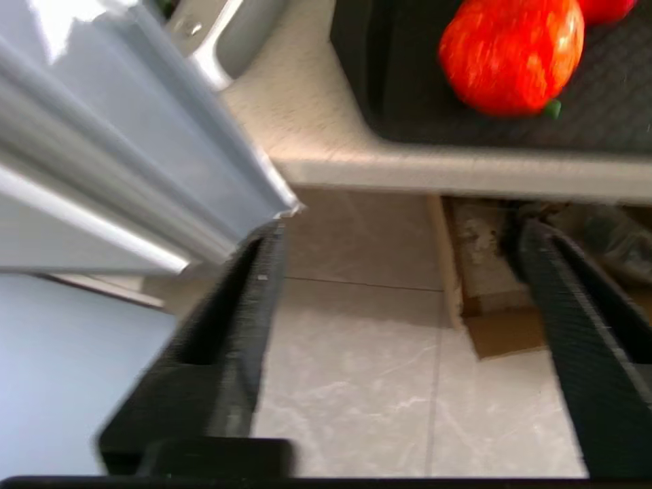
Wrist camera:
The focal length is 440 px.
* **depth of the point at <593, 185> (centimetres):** 26.3
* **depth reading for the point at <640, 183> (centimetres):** 25.4
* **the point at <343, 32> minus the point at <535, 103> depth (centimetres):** 6.4
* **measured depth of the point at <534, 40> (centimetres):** 21.5
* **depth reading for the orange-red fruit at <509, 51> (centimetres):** 22.3
